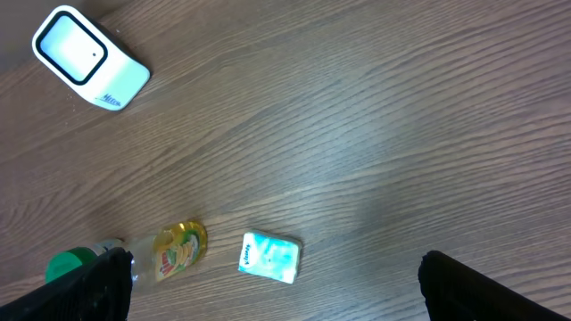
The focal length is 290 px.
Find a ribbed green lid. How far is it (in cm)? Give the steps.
Position in the image: (68, 259)
Opposite edges: (46, 271), (89, 249)
Apparent size = sqrt((89 - 46)^2 + (271 - 249)^2) = 48 px
Actual size: about 6.0 cm
Distance from the camera = focal length * actual size / apparent size = 290 * 6.0 / 48 = 36.2 cm
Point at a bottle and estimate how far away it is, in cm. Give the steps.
Position in the image: (167, 251)
Opposite edges: (158, 232), (174, 273)
Apparent size = sqrt((174 - 158)^2 + (273 - 232)^2) = 44 px
Actual size: about 5.3 cm
Distance from the camera = focal length * actual size / apparent size = 290 * 5.3 / 44 = 34.9 cm
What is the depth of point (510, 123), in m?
0.34
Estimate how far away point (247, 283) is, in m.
0.40
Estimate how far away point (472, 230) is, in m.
0.34
